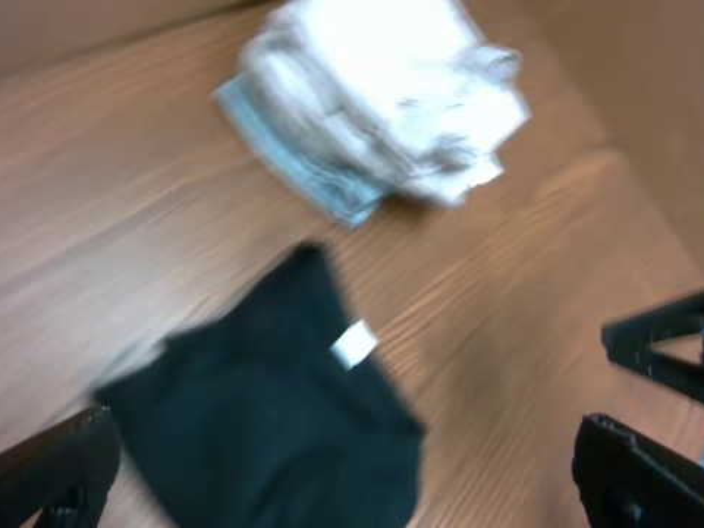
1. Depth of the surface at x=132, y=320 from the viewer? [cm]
39.3 centimeters from the camera.
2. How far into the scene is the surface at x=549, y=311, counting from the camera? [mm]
Around 604 millimeters.
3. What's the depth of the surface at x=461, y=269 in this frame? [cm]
I'd estimate 56.2 centimeters.
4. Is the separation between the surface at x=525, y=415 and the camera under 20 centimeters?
nope
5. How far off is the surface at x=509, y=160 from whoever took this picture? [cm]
65.4 centimeters from the camera.
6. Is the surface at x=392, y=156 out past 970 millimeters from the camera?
nope
